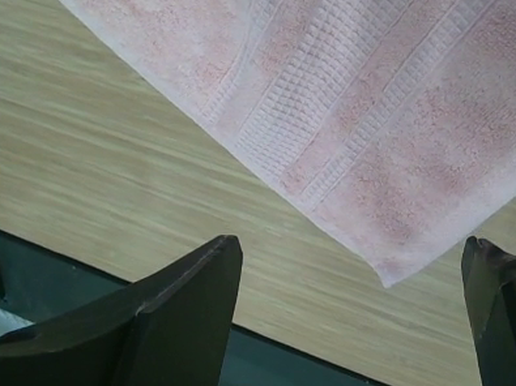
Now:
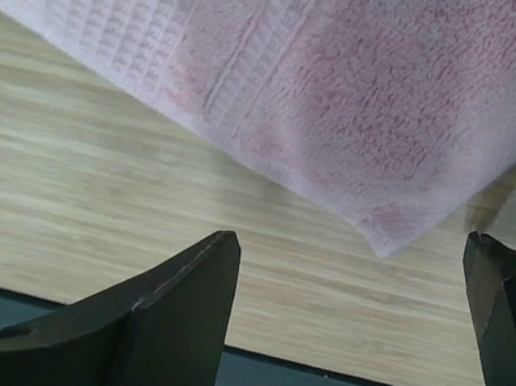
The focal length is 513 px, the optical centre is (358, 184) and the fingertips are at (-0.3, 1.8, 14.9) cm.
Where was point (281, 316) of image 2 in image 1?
[342, 332]
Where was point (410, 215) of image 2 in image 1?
[403, 265]
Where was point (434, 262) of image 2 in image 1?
[437, 302]
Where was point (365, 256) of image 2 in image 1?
[388, 291]
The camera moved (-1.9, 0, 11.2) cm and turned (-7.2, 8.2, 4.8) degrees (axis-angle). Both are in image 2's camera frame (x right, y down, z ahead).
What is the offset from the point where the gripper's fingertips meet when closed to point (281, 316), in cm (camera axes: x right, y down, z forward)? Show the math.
In image 1: (342, 332)
Lens distortion: small
With the camera's turn undone = (342, 332) rotated by (7.2, -8.2, -4.8) degrees = (279, 270)
Parallax in y = 270 − 316 = -46 px
Pixels from centre = 270 − 184 = 86 px
Depth = (focal length × move down − pixels from centre × move ahead) / parallax = (513 × 0 − 86 × 11.2) / (-46) = (0 − 963.2) / (-46) = -963.2 / (-46) = 20.9 cm
Right of the camera = (x − centre x) × depth / focal length = (281 − 358) × 20.9 / 513 = -3.1 cm
Down from the camera = (y − centre y) × depth / focal length = (316 − 184) × 20.9 / 513 = 5.4 cm
From the fingertips = (right, down, depth) − fingertips = (-3.1, 5.4, 20.9) − (-0.3, 1.8, 14.9) = (-2.8, 3.6, 6.0) cm
Between the fingers? no
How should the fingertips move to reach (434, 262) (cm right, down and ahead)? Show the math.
In image 1: (437, 302)
Lens distortion: small
With the camera's turn undone = (437, 302) rotated by (7.2, -8.2, -4.8) degrees = (369, 231)
Parallax in x = 369 − 434 = -65 px
Pixels from centre = 369 − 358 = 11 px
Depth = (focal length × move right − pixels from centre × move ahead) / parallax = (513 × (-1.9) − 11 × 11.2) / (-65) = (-974.7 − 123.2) / (-65) = -1097.9 / (-65) = 16.9 cm
Right of the camera = (x − centre x) × depth / focal length = (434 − 358) × 16.9 / 513 = 2.5 cm
Down from the camera = (y − centre y) × depth / focal length = (262 − 184) × 16.9 / 513 = 2.6 cm
From the fingertips = (right, down, depth) − fingertips = (2.5, 2.6, 16.9) − (-0.3, 1.8, 14.9) = (2.8, 0.8, 2.0) cm
Between the fingers? no
